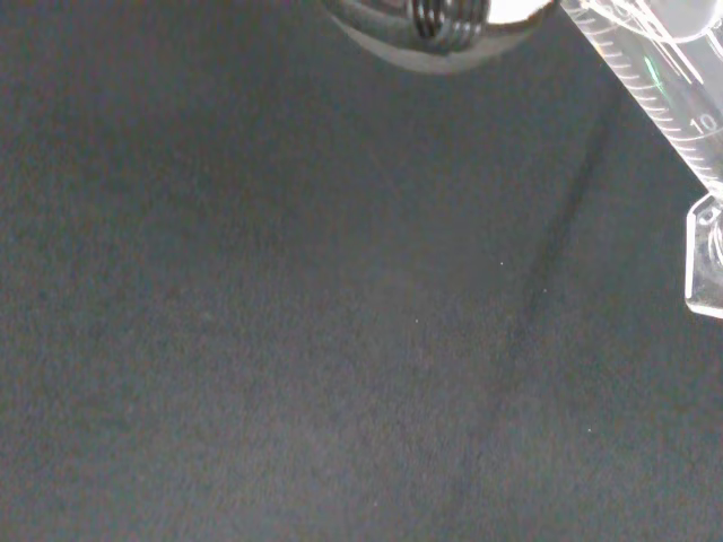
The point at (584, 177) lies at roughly 26 cm from the camera.
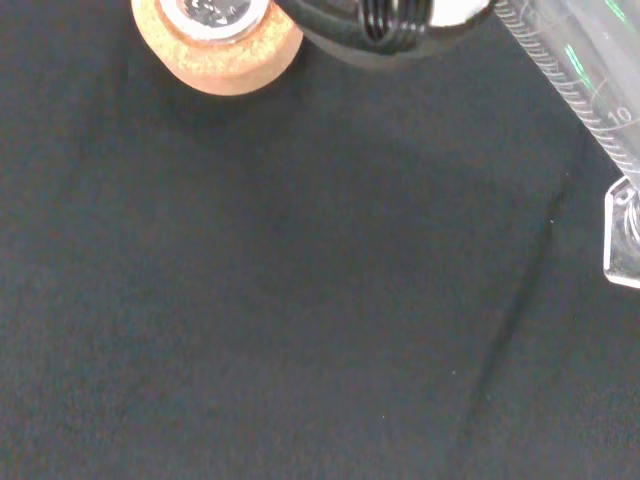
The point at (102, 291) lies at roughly 30 cm from the camera.
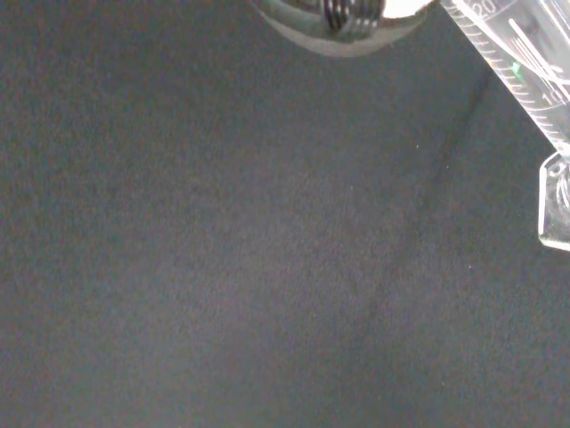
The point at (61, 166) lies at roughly 28 cm from the camera.
